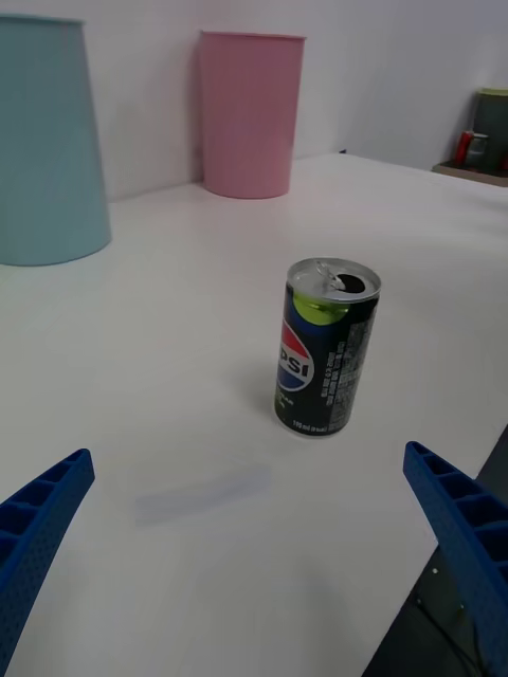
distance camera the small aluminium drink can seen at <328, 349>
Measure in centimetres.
~23.0cm
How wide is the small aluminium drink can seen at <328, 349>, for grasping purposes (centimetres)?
~5.0cm
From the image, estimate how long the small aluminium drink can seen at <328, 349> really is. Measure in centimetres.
~11.4cm
